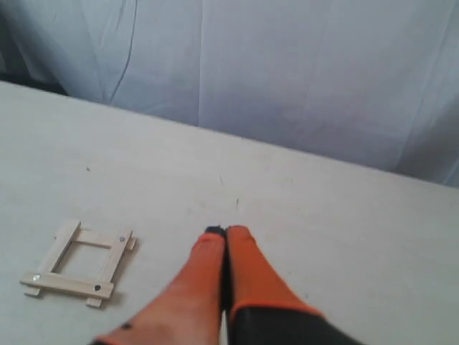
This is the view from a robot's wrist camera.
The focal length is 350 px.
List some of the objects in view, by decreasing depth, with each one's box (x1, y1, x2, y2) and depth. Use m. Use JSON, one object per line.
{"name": "white fabric curtain", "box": [0, 0, 459, 186], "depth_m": 0.702}
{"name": "wooden square frame", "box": [20, 221, 136, 308], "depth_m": 0.436}

